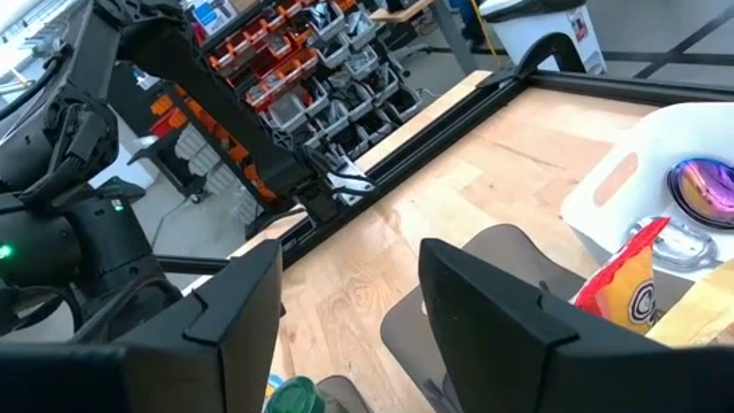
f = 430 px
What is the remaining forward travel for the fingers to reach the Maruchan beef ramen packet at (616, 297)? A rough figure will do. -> 0.07 m
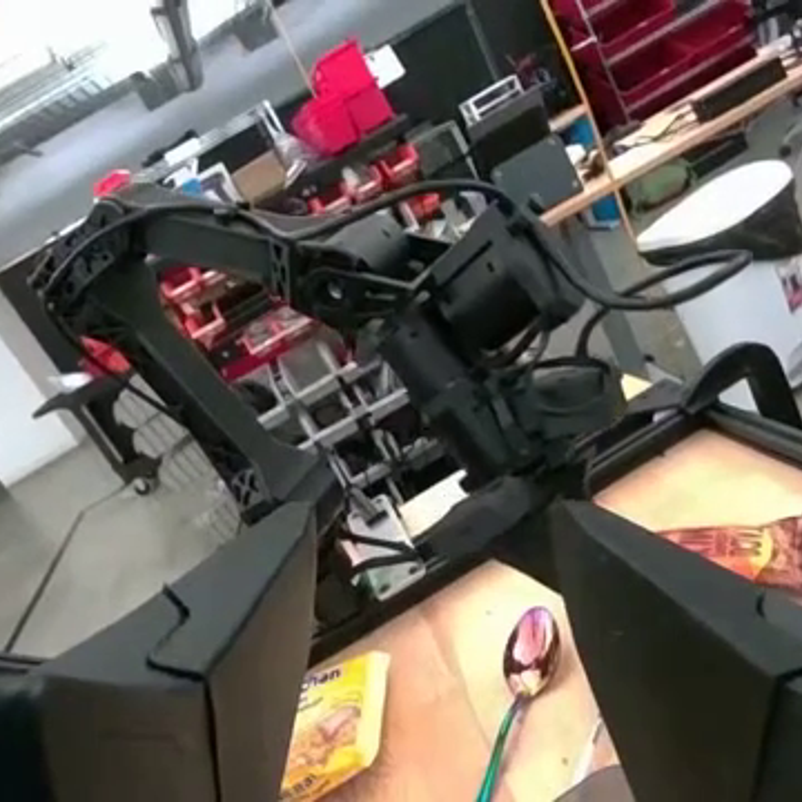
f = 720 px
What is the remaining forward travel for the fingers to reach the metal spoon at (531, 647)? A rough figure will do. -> 0.31 m
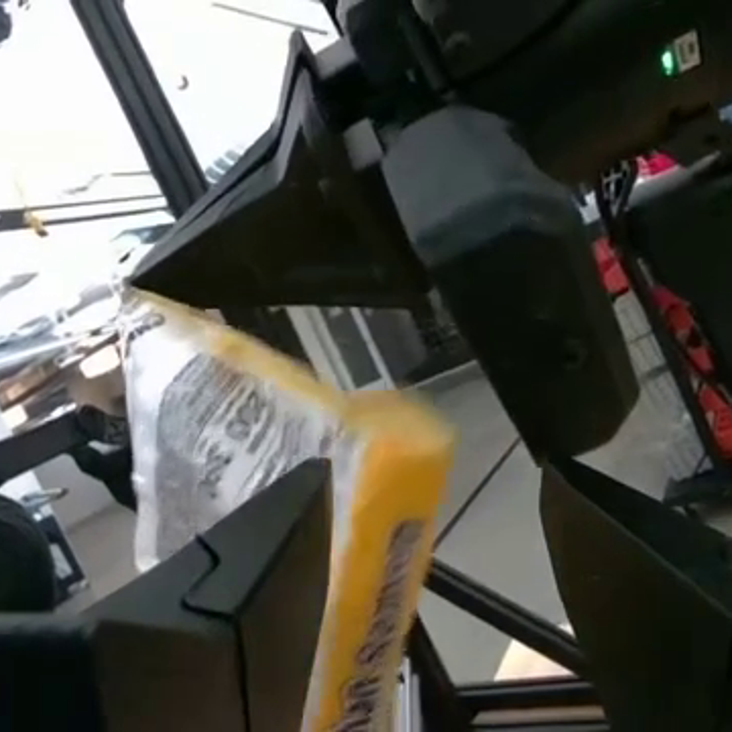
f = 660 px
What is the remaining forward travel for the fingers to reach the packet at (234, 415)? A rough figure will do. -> 0.03 m
